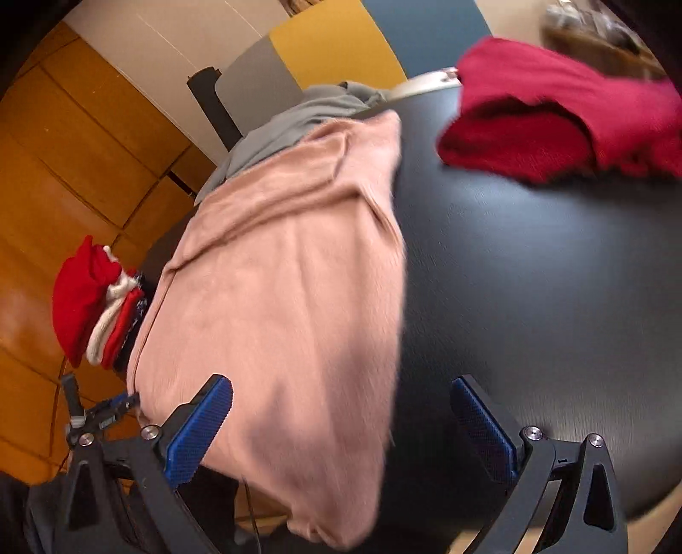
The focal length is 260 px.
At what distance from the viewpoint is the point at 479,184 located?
18.4 cm

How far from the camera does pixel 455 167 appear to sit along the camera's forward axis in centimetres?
20.7

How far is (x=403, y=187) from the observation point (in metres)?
0.229

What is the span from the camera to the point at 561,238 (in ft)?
0.416

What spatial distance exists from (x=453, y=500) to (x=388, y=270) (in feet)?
0.487

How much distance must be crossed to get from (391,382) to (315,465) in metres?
0.072

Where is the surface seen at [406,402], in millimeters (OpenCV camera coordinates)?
(37, 58, 138)

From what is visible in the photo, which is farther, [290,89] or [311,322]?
[290,89]

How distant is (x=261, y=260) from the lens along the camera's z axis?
27.0cm

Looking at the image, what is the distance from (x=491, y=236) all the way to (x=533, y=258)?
0.116 ft

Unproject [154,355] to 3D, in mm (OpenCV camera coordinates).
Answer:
(-283, 83, 321)

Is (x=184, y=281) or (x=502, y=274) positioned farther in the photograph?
(x=184, y=281)

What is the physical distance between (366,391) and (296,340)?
0.228 ft

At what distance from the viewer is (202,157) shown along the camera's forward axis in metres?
1.336

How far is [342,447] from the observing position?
5.53 inches

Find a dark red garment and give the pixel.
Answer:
(554,119)

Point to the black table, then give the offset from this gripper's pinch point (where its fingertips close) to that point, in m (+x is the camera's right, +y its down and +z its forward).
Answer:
(532, 264), offset (0.119, -0.059, 0.004)

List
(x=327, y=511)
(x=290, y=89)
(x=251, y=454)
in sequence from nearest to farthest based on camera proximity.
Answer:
(x=327, y=511), (x=251, y=454), (x=290, y=89)

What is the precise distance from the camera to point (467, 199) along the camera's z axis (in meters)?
0.184
